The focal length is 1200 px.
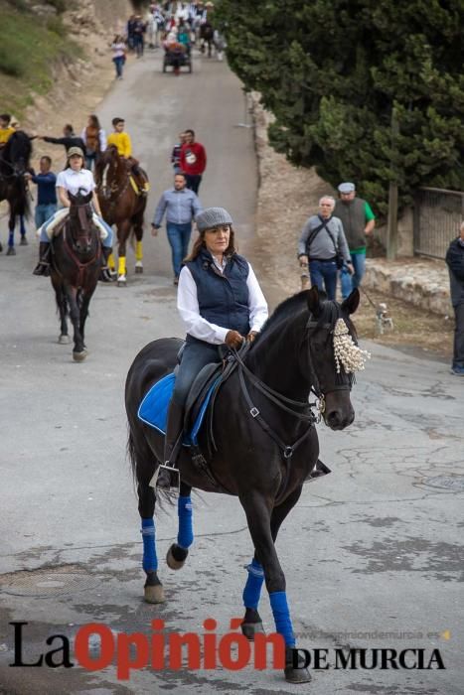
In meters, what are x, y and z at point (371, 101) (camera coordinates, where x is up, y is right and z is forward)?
(4.92, 2.78, 24.05)

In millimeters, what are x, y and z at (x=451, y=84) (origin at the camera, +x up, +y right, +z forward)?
(4715, 3940, 21562)

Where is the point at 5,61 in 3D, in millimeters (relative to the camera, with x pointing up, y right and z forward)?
(10302, -8141, 43188)

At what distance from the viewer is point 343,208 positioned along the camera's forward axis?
20891 millimetres

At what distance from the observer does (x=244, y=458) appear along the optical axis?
780cm

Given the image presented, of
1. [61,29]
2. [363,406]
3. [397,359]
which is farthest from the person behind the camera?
[61,29]

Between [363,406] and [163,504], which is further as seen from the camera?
[363,406]

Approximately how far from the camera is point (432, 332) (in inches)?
790

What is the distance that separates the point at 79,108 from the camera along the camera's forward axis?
145 feet

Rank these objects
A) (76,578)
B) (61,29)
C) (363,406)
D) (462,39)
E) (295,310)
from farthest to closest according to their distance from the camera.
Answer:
1. (61,29)
2. (462,39)
3. (363,406)
4. (76,578)
5. (295,310)

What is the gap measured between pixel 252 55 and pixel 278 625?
18728 millimetres

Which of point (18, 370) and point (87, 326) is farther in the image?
point (87, 326)

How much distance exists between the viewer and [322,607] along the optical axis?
865cm

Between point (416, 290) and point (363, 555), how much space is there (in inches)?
478

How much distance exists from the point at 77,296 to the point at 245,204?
14445 mm

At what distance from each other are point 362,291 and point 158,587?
46.6 feet

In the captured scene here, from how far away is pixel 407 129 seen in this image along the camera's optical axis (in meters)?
22.6

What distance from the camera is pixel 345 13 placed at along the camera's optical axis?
2303cm

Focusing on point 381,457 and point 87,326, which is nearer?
point 381,457

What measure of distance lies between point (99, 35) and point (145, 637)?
52.4 metres

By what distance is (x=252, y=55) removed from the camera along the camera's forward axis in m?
24.6

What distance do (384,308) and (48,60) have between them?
30.0m

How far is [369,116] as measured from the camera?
76.2 feet
